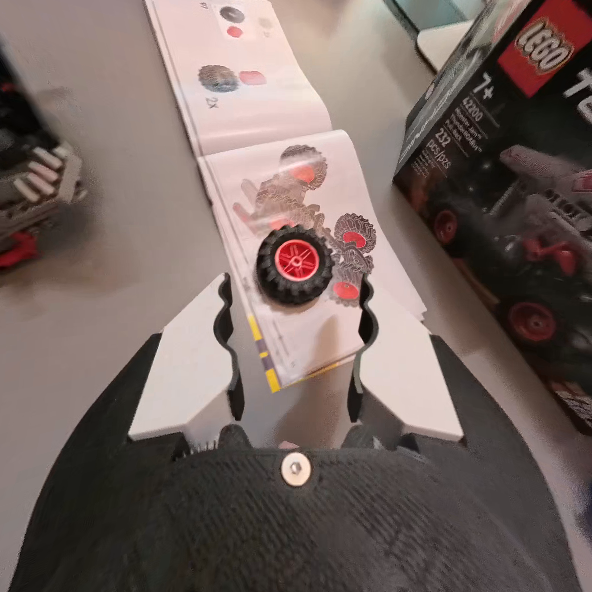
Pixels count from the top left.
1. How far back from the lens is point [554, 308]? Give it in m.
Around 0.171 m.
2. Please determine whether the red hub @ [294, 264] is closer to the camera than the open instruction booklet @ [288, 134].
Yes.
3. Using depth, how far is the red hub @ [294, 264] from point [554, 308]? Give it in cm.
Around 18.2 cm.
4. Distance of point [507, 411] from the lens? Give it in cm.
Around 19.3 cm.
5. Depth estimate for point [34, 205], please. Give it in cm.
Around 13.2 cm.
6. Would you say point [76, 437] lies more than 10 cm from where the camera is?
No.
